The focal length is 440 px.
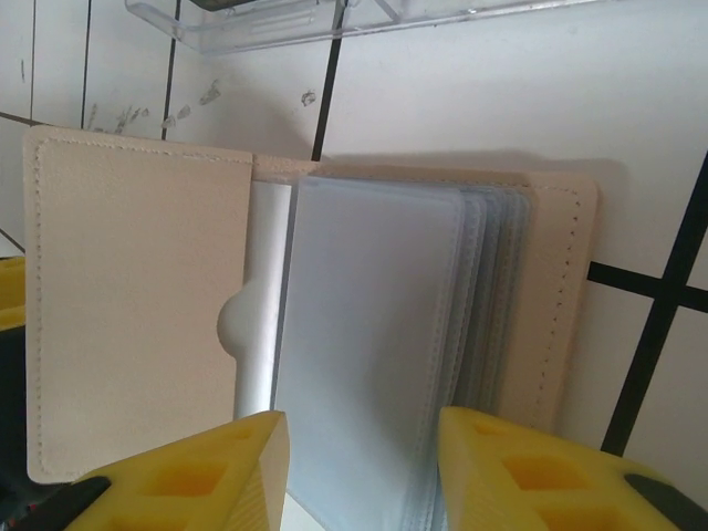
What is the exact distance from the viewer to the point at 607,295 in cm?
8.9

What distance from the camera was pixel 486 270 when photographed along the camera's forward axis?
0.315ft

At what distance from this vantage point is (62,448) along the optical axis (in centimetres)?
11.6

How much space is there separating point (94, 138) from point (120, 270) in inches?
1.39

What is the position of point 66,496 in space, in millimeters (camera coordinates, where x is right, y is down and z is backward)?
(-40, 31, -60)

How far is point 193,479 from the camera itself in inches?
2.81

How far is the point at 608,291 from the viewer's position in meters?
0.088

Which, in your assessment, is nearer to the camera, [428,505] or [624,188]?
[624,188]

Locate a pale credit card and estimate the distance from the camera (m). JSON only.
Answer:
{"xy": [267, 254], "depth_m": 0.140}

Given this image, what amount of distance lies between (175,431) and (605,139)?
0.454 feet

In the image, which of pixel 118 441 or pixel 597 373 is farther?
pixel 118 441

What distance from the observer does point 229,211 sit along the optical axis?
0.130 m

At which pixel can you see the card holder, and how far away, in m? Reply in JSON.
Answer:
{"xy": [145, 300], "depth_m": 0.126}

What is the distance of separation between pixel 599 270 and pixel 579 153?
0.025 meters

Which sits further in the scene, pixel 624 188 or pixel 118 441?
pixel 118 441

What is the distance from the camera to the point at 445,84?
109 millimetres

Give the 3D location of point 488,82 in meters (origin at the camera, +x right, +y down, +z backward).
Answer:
(0.032, -0.044, -0.102)

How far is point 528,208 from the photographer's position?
96mm

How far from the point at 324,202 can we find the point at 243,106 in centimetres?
6.6
